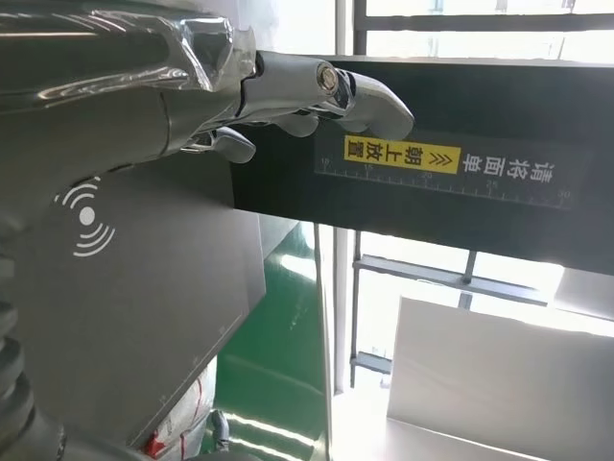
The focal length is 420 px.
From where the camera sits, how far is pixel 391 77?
0.897 feet

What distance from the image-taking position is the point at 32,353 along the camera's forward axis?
225 mm

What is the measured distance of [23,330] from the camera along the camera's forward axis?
21.8 centimetres

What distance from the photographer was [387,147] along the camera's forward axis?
296mm
